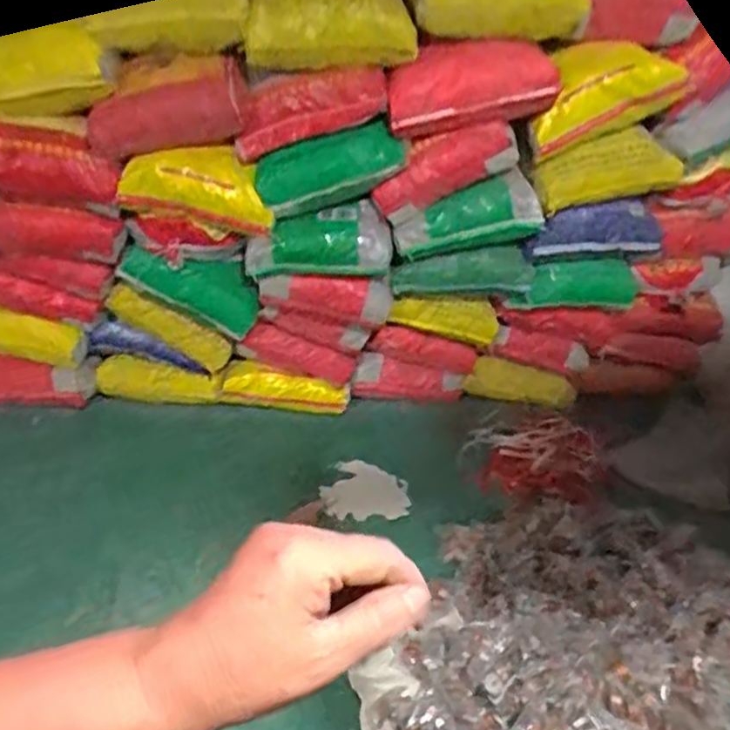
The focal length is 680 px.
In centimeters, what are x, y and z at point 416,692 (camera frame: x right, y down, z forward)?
(10.0, 63.2, 132.3)

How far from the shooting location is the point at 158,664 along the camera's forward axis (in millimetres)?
284

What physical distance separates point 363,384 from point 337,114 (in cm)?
84.8

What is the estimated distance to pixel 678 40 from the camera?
63.90 inches

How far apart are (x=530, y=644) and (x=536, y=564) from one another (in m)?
0.301

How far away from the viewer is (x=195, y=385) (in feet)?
6.842

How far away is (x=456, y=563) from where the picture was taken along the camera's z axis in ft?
5.249

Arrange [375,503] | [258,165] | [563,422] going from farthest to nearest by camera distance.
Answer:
[563,422] → [375,503] → [258,165]

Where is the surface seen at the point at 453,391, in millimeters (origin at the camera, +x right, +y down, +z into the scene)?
(277, 83, 2144)

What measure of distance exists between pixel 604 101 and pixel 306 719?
1.458 meters

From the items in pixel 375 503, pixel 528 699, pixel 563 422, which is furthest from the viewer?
pixel 563 422

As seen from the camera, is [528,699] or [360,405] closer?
[528,699]

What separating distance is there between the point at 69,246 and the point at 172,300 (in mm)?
301

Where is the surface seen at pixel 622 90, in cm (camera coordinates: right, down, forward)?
(58.6, -62.6, 155.7)

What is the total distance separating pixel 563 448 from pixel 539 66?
3.314 ft

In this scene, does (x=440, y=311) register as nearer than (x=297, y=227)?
No

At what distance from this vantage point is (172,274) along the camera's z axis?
184.8cm

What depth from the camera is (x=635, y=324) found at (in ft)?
6.630

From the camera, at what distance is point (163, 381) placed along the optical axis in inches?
82.68

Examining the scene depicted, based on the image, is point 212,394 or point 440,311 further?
point 212,394

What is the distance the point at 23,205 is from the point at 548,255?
53.19 inches

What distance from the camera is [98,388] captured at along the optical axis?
6.936 feet

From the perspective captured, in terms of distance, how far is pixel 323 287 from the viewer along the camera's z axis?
1.819 meters
